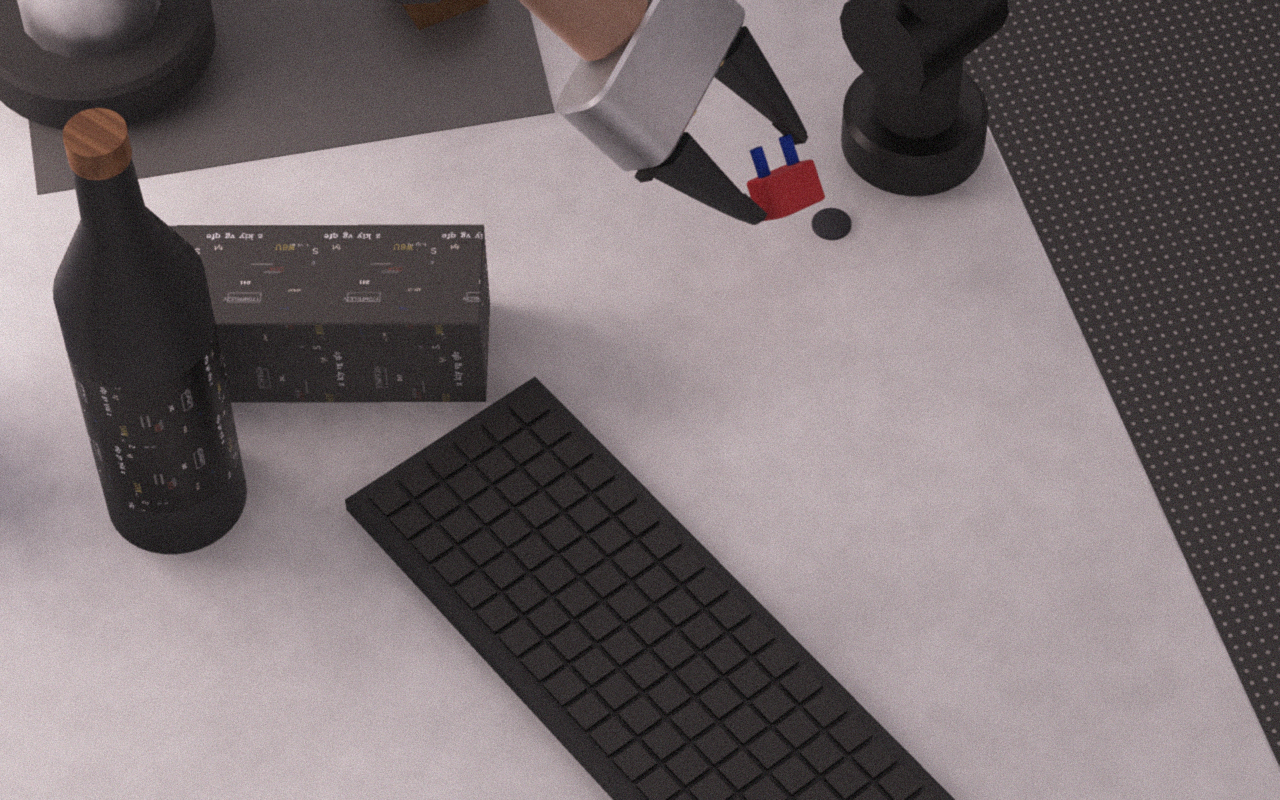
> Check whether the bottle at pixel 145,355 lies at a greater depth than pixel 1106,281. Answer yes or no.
no
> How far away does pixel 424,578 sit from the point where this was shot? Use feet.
5.5 ft
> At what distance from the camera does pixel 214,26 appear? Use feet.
6.3 ft
